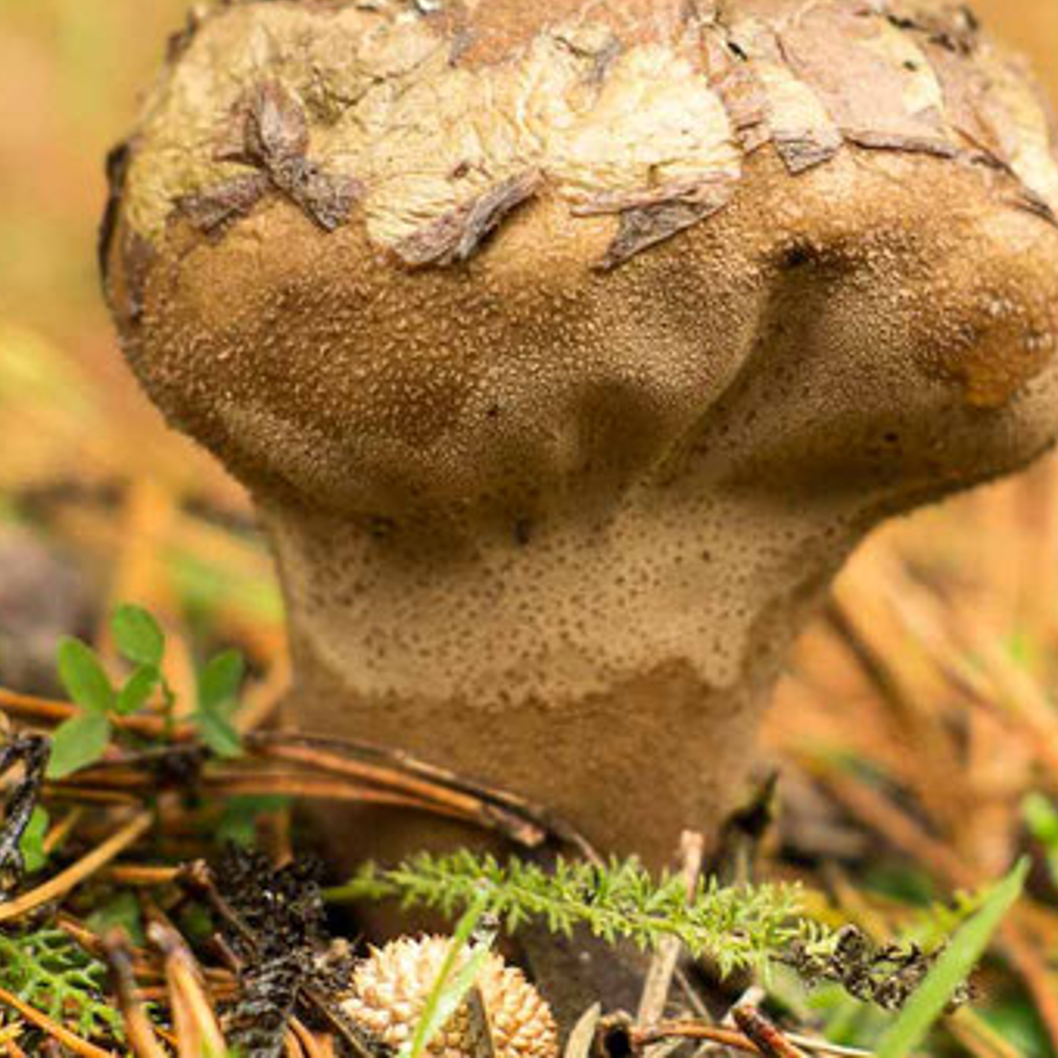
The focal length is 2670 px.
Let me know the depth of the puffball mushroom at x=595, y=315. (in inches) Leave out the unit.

7.4

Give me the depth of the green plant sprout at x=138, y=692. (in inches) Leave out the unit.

8.2

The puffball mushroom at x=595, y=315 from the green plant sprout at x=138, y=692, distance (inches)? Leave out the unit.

2.0

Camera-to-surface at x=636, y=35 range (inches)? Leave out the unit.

7.5

